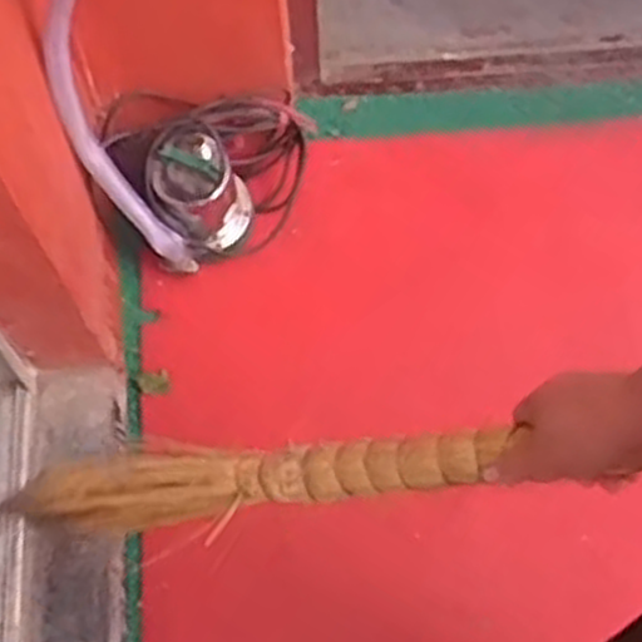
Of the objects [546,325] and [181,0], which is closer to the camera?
[181,0]

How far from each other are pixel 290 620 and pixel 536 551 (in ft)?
1.202

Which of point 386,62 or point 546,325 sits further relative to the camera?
point 386,62

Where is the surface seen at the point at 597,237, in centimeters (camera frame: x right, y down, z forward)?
(48.0, -14.4, 176.0)

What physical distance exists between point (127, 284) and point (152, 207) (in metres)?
0.200

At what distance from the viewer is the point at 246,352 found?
166.4cm

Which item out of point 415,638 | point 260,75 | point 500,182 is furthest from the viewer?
point 500,182

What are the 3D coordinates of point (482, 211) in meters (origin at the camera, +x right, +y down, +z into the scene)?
(0.285, -0.193, 1.796)

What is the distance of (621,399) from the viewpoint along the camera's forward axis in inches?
22.96

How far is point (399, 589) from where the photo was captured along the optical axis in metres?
1.442

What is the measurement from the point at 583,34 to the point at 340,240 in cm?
65.2

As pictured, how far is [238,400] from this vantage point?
64.56 inches

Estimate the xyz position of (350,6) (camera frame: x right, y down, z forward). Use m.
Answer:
(0.056, -0.595, 1.957)

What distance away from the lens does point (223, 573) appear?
1454 millimetres

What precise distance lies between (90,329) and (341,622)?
0.554 metres

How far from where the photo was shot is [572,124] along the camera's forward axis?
6.042 ft

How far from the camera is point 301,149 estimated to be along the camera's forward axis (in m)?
1.700

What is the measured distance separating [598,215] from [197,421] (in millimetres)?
780

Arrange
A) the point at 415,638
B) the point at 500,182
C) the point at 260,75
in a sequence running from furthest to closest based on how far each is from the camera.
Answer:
1. the point at 500,182
2. the point at 260,75
3. the point at 415,638

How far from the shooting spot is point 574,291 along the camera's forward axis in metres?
1.743

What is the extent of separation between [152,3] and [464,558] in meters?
0.904

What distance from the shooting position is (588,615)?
1.364 meters

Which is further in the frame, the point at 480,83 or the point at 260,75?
the point at 480,83
